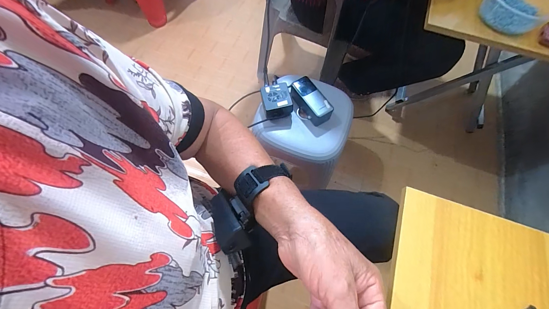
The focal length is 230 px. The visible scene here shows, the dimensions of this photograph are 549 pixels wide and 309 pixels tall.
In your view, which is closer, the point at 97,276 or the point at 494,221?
the point at 97,276

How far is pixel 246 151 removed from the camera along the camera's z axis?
267 mm

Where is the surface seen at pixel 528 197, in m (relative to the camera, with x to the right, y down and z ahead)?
(0.802, 0.136, 0.731)

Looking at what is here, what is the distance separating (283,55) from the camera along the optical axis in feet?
3.974

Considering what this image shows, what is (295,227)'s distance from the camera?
198 mm

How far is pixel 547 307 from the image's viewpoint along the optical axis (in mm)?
292

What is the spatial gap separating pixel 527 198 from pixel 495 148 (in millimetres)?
225

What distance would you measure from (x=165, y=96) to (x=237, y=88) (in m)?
0.897

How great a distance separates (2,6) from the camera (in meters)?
0.117

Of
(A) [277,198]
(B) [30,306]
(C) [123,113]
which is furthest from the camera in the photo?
(A) [277,198]

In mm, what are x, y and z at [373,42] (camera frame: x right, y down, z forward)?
(312, -356, 732)

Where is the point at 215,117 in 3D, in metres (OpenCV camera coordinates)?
(-0.075, -0.048, 0.295)

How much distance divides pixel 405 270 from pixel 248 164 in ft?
0.851

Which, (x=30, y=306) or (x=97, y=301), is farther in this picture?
(x=97, y=301)

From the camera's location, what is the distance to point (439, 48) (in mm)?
603

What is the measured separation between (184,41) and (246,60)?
358mm

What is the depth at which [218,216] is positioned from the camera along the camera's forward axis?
260mm

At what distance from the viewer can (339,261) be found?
0.176m

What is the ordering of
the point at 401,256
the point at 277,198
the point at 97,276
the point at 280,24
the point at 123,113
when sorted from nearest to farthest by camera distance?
the point at 97,276, the point at 123,113, the point at 277,198, the point at 401,256, the point at 280,24

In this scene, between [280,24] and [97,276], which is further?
[280,24]

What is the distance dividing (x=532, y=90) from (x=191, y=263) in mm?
1308

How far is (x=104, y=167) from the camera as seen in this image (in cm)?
15.1

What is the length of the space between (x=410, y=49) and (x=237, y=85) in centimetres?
69.7
